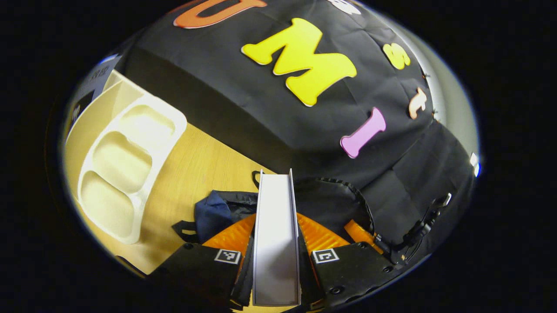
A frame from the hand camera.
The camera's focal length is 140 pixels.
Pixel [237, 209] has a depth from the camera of 32.3 centimetres.
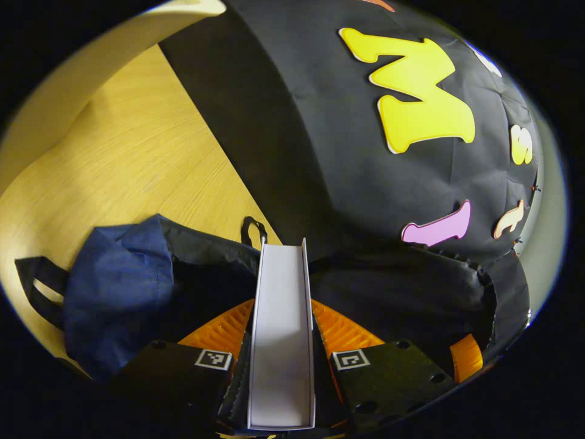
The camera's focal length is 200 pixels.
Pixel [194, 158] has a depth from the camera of 28.4 centimetres.
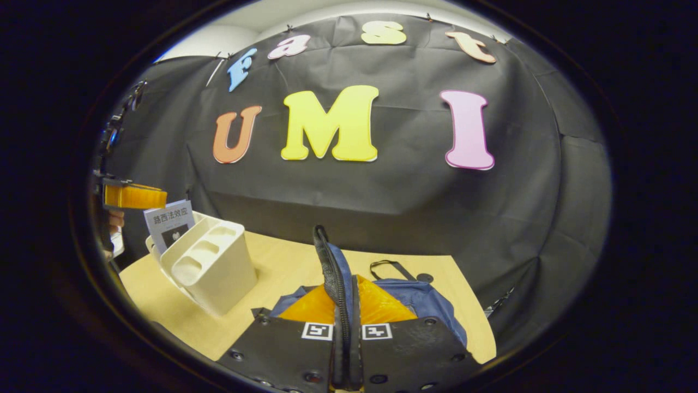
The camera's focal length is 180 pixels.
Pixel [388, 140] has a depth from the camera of 52.1 centimetres.
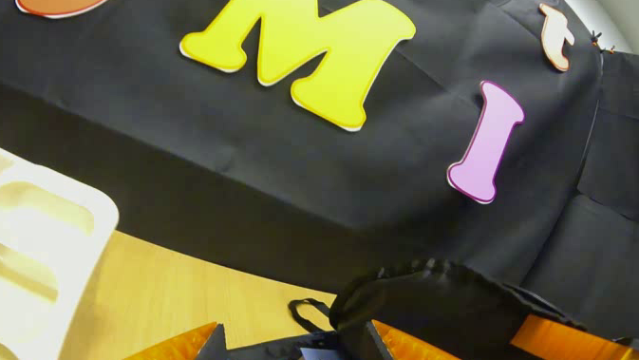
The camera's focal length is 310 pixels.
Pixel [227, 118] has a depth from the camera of 46.5 centimetres.
